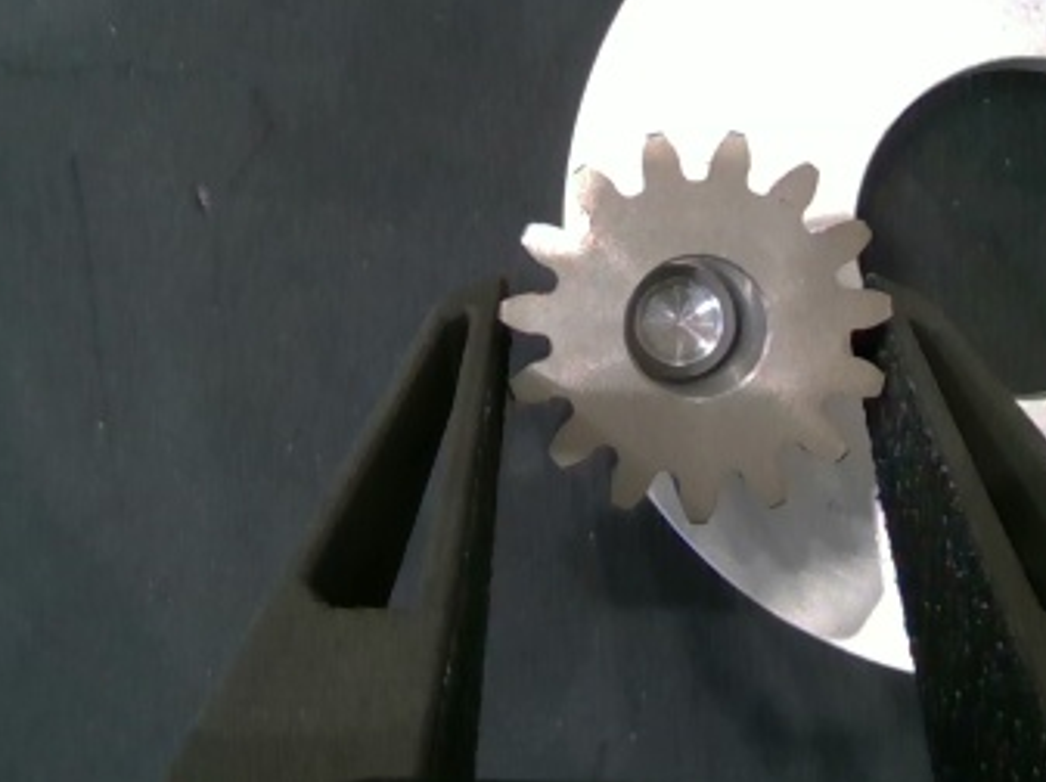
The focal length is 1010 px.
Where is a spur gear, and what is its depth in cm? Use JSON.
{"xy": [696, 321], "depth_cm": 11.4}
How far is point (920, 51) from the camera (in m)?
0.15
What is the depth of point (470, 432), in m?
0.09
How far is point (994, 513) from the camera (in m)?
0.09
